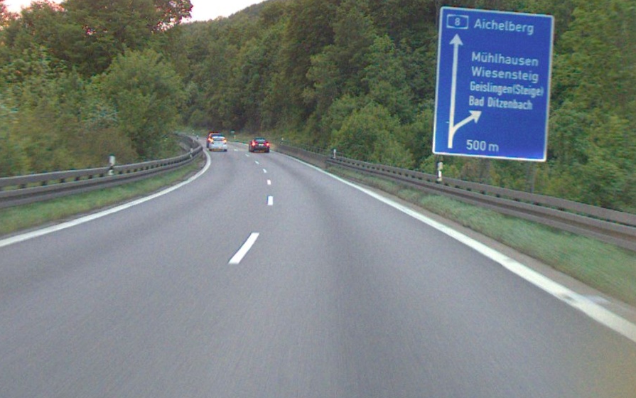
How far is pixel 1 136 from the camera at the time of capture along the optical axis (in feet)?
120

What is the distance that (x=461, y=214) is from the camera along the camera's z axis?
27.7 m

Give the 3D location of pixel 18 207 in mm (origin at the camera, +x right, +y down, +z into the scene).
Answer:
(-6242, 173, 24195)

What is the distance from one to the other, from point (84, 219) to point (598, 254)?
44.7ft

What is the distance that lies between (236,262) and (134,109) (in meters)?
43.8

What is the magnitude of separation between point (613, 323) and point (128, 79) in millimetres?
59969

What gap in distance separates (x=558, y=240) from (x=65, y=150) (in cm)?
2977

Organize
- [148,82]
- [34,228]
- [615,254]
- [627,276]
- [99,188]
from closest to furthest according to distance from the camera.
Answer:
[627,276]
[615,254]
[34,228]
[99,188]
[148,82]

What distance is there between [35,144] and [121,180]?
5.33 metres

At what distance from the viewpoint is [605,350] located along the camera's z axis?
9.24 metres

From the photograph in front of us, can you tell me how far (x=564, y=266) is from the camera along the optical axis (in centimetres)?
1629

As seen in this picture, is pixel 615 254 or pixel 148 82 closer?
pixel 615 254

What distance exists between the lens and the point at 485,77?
44.8m

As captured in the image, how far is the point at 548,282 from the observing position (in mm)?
14358

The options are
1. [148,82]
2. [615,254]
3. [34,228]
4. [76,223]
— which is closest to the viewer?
[615,254]

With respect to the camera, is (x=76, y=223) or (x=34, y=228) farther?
(x=76, y=223)

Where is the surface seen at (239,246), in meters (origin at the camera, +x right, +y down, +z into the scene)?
(-1.31, 0.75, 19.34)

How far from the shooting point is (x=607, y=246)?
1588 centimetres

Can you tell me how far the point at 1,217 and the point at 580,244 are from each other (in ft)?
37.4

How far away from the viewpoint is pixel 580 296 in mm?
13017

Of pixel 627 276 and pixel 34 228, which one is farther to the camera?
pixel 34 228

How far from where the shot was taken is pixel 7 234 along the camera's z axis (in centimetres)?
2103

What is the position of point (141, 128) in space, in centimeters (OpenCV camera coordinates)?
(-1045, -396, 6847)
